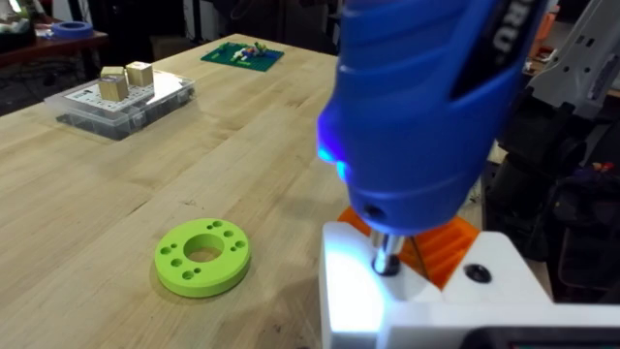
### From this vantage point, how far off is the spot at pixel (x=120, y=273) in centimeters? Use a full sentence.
The range from the camera to the spot at pixel (x=120, y=273) is 32.5 centimetres.

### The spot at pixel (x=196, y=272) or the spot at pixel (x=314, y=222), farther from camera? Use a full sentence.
Of the spot at pixel (x=196, y=272) and the spot at pixel (x=314, y=222), the one with the larger depth is the spot at pixel (x=314, y=222).

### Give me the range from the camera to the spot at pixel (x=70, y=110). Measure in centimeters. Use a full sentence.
The camera is separated from the spot at pixel (x=70, y=110) by 51.6 centimetres.

